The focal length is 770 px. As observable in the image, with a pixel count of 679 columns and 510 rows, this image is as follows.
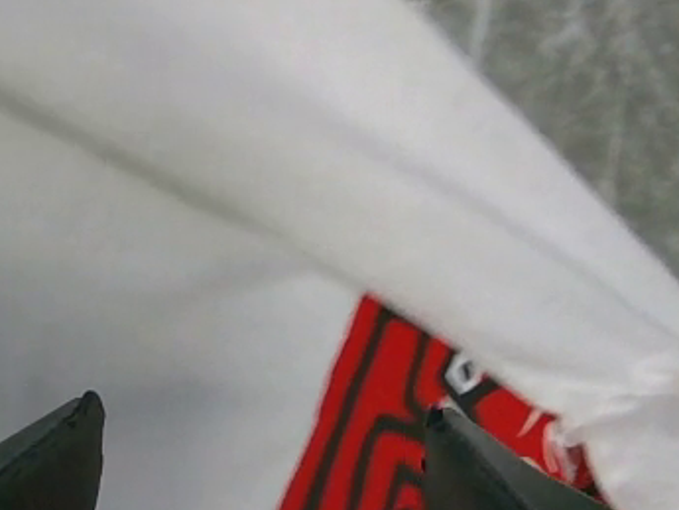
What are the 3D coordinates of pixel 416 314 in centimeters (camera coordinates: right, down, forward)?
(2.8, 2.3, 29.2)

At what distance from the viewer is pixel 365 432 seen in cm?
27.7

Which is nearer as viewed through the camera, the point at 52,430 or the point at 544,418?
the point at 52,430

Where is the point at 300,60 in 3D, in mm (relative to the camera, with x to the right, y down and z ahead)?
(-13, -61, 250)

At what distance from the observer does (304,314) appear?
0.256 meters

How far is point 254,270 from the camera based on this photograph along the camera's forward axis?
24.2 cm

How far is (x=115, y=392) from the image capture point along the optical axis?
0.694 feet

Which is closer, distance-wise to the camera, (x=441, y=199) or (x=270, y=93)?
(x=270, y=93)

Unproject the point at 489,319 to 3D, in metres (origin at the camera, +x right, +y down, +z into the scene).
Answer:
(0.061, 0.027, 0.320)

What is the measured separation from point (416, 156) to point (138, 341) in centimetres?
12.6

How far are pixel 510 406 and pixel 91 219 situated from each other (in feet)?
0.675

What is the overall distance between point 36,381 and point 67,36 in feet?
0.294

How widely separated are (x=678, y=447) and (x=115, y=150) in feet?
1.055

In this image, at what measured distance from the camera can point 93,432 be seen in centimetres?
13.9

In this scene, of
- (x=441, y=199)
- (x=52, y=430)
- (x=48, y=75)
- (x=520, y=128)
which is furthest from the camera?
(x=520, y=128)

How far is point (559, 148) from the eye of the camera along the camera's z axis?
0.348 metres

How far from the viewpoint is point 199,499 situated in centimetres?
23.1

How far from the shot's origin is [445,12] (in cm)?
29.3

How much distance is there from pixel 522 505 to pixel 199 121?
163 mm

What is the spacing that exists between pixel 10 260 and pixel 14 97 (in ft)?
0.133

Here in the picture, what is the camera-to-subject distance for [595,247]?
37.3 centimetres

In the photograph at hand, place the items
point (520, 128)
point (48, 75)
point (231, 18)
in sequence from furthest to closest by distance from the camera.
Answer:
point (520, 128)
point (231, 18)
point (48, 75)
